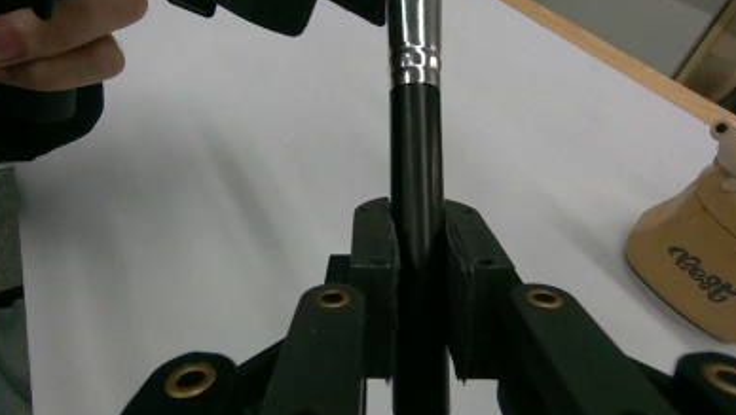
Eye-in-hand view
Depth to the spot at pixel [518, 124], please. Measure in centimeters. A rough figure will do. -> 33 centimeters.
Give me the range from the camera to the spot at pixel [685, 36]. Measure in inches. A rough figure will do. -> 47 inches.
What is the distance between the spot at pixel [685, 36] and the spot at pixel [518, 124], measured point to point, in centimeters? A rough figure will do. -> 126 centimeters.
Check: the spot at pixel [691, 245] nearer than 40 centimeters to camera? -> Yes.
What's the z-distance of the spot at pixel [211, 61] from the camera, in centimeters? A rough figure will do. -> 35 centimeters.
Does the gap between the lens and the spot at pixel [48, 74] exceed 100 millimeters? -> Yes.
